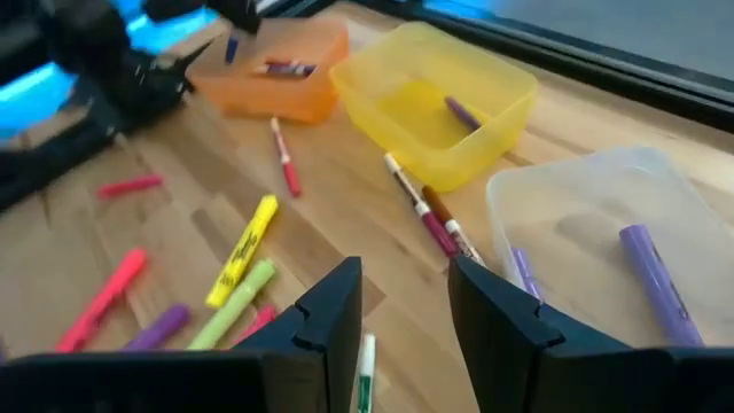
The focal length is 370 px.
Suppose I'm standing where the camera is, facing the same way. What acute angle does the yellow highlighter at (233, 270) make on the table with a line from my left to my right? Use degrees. ~72 deg
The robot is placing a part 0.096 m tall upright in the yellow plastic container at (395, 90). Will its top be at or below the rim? No
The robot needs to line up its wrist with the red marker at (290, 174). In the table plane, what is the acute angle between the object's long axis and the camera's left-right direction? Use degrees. ~71 deg
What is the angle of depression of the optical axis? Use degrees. ~52 deg
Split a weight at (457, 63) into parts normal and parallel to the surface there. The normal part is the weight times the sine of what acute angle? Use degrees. ~4 deg
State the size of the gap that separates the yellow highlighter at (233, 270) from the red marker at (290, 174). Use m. ~0.018 m
